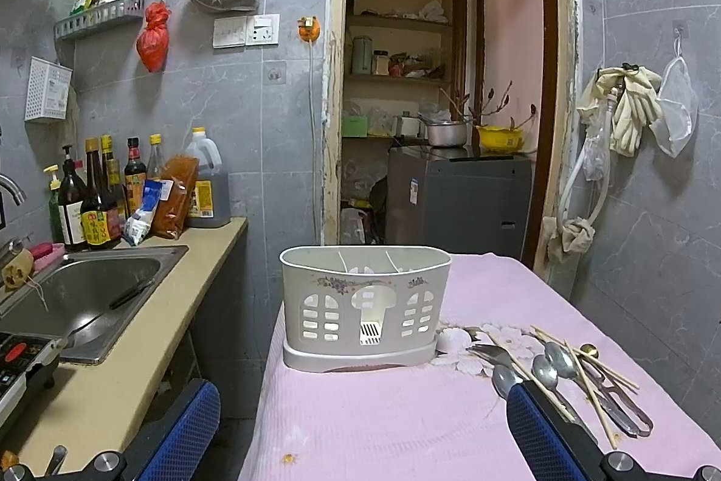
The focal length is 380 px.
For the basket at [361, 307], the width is 6.8 inches.
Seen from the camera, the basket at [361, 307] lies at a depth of 15.3 inches.
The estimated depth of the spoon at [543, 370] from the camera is 15.6 inches.
